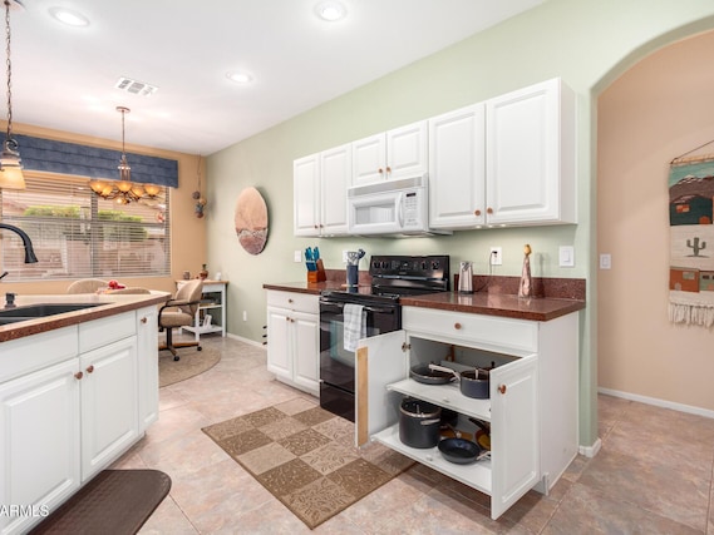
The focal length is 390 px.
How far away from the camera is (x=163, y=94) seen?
366 centimetres

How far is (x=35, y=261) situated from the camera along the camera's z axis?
77.2 inches

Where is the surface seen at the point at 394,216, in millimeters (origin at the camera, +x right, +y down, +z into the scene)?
(267, -362, 2739)

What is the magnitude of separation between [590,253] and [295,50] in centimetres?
245

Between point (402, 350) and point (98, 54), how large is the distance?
3.09 metres

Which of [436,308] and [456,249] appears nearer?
[436,308]

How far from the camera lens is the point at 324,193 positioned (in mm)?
3379

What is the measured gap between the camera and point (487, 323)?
1.94 m

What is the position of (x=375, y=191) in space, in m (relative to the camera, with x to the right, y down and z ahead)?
(0.14, -0.57, 2.90)

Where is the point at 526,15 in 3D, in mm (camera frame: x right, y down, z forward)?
(1053, -1565, 2404)

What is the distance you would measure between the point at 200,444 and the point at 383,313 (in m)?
1.38

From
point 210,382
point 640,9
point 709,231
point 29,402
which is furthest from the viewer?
point 210,382

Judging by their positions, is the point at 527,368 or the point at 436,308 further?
the point at 436,308

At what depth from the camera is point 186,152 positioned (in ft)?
18.4

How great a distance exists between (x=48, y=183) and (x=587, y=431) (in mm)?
5847

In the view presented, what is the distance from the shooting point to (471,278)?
2.53 meters

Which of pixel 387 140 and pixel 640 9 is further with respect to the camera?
pixel 387 140

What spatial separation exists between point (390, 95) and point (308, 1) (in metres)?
1.07

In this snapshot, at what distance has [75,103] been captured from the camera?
384 centimetres

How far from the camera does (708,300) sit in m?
2.63

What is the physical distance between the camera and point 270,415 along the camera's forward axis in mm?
2818

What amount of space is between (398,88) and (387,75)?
0.19 m

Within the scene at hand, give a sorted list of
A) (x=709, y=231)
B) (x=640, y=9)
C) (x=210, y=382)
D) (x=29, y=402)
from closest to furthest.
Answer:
(x=29, y=402)
(x=640, y=9)
(x=709, y=231)
(x=210, y=382)
